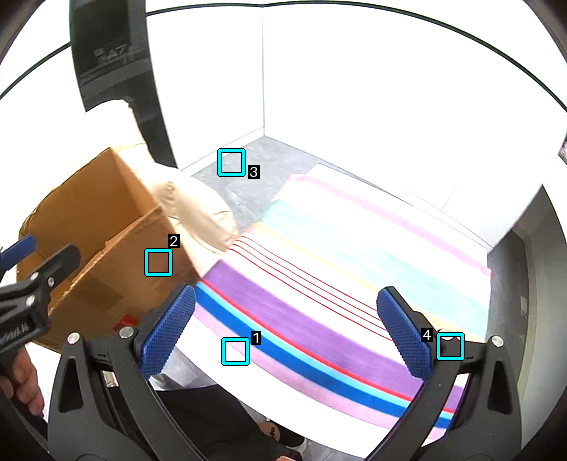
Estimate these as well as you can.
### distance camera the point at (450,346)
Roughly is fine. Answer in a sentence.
Relative to the camera, the point at (450,346) sits at a depth of 0.05 metres.

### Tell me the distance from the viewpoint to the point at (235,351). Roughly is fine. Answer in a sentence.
The z-distance from the camera to the point at (235,351) is 0.28 metres.

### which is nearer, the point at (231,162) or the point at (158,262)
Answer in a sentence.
Comparing how far the point at (231,162) and the point at (158,262) are from the camera, the nearer is the point at (158,262).

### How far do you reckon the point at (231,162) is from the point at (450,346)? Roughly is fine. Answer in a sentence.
As the crow flies, the point at (231,162) to the point at (450,346) is 1.44 metres.

